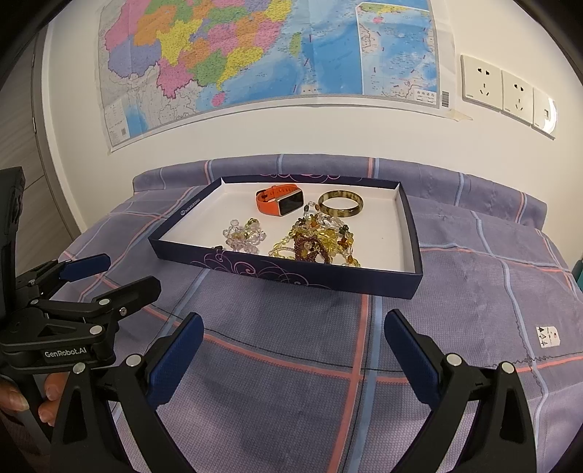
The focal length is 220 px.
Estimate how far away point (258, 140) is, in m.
0.39
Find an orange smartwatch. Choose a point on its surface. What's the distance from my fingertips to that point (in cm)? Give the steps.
Where the fingertips would meet: at (294, 313), depth ≈ 12.9 cm
Orange smartwatch: at (278, 201), depth ≈ 27.5 cm
Ahead = object depth - fingertip depth = 27.5 - 12.9 = 14.6 cm
Right of the fingertips ≈ -1.9 cm
Down from the fingertips ≈ -10.0 cm
Total distance = sqrt(ahead^2 + right^2 + down^2) = sqrt(14.6^2 + (-1.9)^2 + (-10.0)^2) = 17.8 cm
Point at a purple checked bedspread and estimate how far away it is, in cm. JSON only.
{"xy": [294, 381], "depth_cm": 13.1}
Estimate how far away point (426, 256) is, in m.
0.21
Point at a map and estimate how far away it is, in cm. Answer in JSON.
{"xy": [223, 69], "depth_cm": 30.9}
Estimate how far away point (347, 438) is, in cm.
9.6
